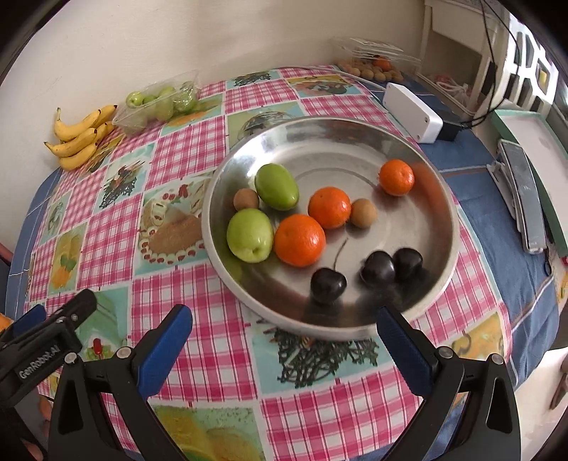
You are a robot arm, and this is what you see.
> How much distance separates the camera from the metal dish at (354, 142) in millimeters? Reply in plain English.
The metal dish at (354, 142) is at a depth of 225 mm.
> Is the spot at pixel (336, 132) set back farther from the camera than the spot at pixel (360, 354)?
yes
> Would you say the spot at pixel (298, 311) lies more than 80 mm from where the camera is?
yes
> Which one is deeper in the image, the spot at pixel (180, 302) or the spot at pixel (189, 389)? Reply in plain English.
Measured from the camera, the farther of the spot at pixel (189, 389) and the spot at pixel (180, 302) is the spot at pixel (180, 302).
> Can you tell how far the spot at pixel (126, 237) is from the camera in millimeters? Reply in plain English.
Relative to the camera, the spot at pixel (126, 237) sits at a depth of 216 mm.
